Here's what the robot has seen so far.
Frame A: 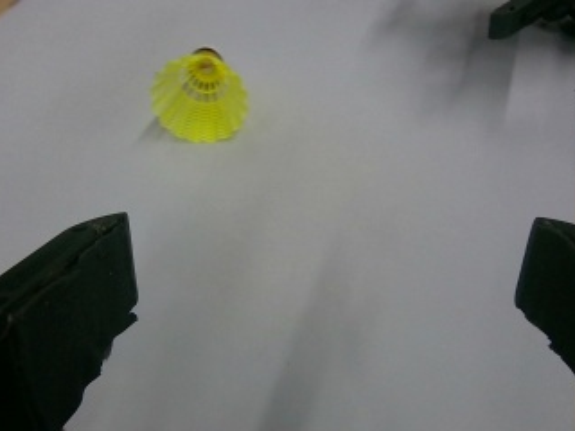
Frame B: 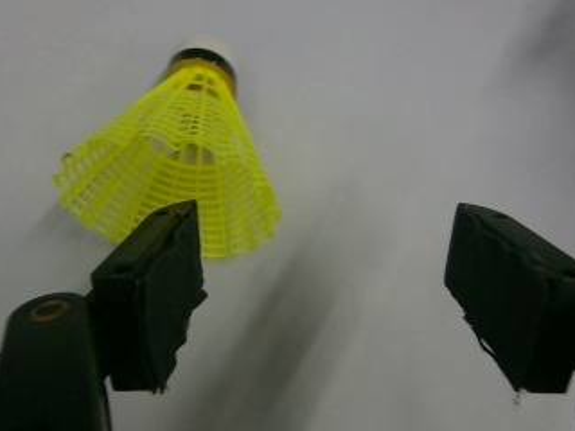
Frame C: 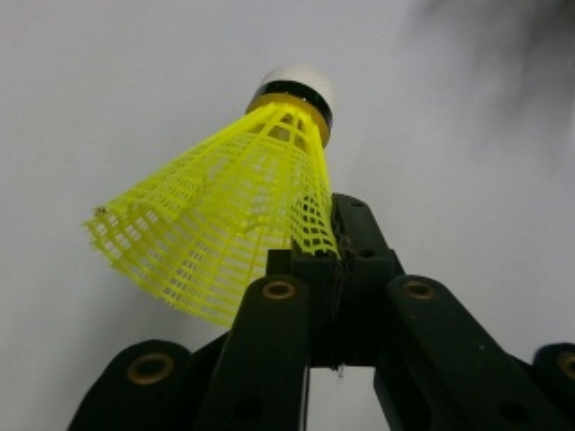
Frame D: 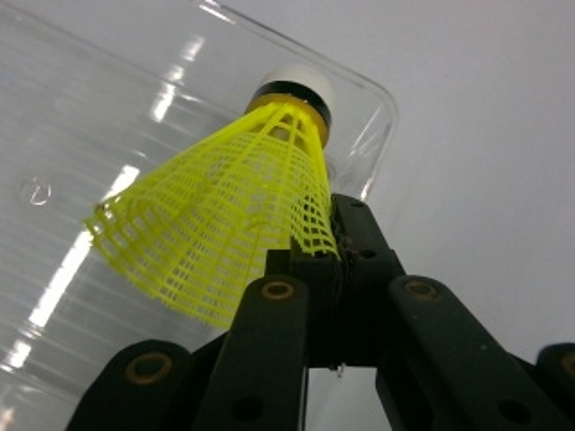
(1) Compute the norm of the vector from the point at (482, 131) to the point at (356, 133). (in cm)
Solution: 7.1 centimeters.
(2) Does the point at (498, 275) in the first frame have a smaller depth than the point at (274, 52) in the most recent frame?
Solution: No.
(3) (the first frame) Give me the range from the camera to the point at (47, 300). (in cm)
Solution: 6.2 centimeters.
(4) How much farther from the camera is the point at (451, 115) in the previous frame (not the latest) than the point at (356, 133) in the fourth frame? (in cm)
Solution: 5.3 centimeters.
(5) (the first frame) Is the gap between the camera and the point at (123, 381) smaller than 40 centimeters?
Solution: Yes.
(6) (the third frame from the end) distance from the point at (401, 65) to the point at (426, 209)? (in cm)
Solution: 7.1 centimeters.
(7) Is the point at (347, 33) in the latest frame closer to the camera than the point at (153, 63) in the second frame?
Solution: No.
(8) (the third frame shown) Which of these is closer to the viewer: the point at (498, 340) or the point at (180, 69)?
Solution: The point at (498, 340).
